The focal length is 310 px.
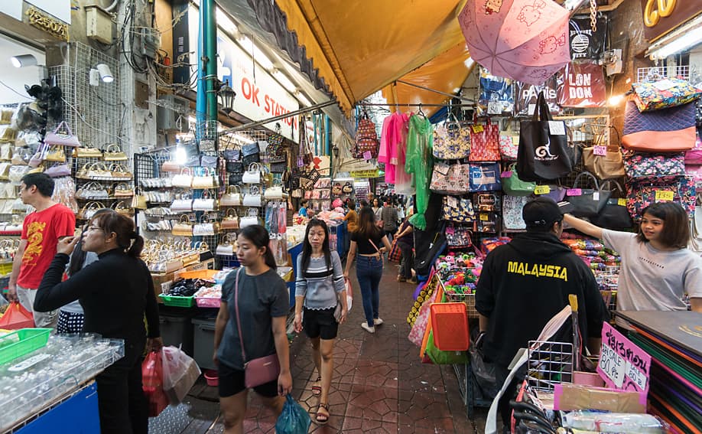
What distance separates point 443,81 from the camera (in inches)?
253

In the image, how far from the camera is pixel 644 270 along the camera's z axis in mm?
2336

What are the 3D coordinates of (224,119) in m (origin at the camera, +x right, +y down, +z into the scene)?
(-3.32, -2.55, 8.02)

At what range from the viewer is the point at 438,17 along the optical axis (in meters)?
3.14

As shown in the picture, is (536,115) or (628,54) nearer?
(536,115)

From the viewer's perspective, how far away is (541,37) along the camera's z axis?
271 centimetres

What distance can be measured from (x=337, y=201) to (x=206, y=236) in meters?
6.77

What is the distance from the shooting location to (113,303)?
1943 millimetres

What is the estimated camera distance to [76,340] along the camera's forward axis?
5.88 ft

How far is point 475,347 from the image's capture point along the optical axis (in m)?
2.84

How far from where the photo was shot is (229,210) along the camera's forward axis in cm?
465

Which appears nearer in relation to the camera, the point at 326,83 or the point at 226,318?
the point at 226,318

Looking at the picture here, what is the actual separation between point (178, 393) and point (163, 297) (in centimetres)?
128

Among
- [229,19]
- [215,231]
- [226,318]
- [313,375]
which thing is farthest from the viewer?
[229,19]

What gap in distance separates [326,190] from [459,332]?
834cm

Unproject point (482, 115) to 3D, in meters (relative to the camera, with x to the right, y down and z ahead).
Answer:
(1.74, -1.35, 4.05)

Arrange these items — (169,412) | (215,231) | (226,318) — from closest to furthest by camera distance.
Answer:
(226,318) → (169,412) → (215,231)

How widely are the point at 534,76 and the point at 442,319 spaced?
2.49m

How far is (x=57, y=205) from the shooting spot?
3100 mm

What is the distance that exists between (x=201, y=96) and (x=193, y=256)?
8.85 ft

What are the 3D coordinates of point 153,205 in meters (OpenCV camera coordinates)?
(-3.31, -0.19, 5.11)

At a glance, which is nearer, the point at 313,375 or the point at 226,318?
the point at 226,318

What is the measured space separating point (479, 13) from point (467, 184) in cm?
196
